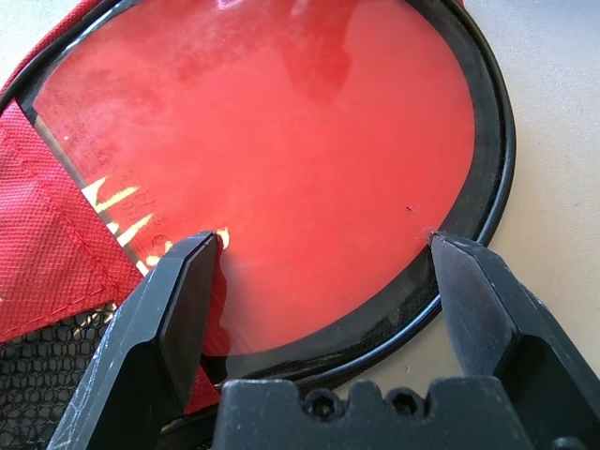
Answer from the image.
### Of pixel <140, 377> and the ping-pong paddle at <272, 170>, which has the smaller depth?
pixel <140, 377>

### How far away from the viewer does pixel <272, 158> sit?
approximately 138 mm

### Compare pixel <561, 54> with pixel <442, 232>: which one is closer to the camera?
pixel <442, 232>

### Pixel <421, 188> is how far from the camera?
approximately 134 mm

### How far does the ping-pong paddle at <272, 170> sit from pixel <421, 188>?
approximately 55 mm

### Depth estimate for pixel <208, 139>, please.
approximately 141 mm

